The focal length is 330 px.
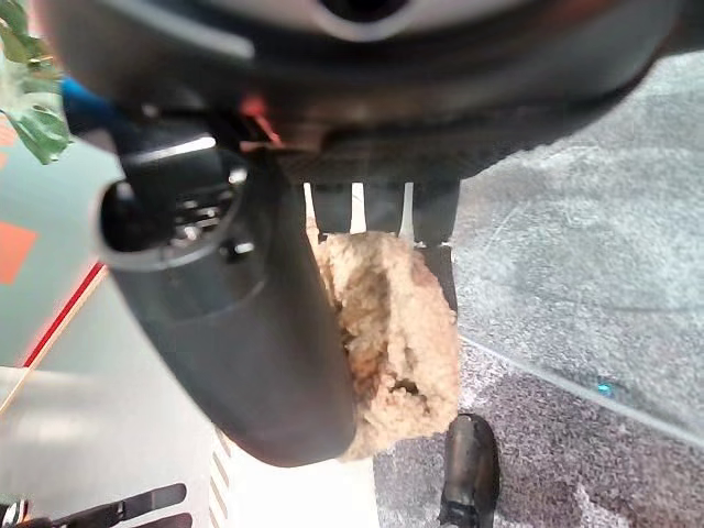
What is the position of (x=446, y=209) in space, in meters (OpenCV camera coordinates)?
(0.028, -0.019, 0.099)

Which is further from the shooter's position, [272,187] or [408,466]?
[408,466]

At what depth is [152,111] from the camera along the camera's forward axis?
0.051 meters

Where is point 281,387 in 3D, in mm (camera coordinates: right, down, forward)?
(-17, 27, 79)

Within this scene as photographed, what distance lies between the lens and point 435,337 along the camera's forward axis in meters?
0.090

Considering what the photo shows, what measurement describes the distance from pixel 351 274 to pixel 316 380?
1.22 inches

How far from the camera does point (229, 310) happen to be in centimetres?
6.1

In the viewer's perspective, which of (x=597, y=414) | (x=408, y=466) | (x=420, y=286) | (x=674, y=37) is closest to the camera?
(x=674, y=37)

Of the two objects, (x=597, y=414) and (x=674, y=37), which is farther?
(x=597, y=414)

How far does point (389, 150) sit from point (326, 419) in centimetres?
7.0

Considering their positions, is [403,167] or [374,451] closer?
[403,167]

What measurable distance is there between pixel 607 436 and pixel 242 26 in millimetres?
510

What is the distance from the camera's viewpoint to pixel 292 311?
0.232 feet

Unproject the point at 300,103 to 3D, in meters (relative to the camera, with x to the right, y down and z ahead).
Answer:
(-0.008, -0.026, 0.051)

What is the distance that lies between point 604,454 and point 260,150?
498 mm

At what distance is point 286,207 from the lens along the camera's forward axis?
0.064m

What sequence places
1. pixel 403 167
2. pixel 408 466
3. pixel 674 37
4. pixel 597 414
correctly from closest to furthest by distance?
1. pixel 674 37
2. pixel 403 167
3. pixel 597 414
4. pixel 408 466

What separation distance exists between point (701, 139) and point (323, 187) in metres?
0.547

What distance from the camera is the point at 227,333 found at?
0.212 feet

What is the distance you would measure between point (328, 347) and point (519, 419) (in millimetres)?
459

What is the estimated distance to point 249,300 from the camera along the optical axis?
6.1 centimetres

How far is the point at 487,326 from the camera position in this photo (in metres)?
0.492

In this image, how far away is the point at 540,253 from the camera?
472 millimetres
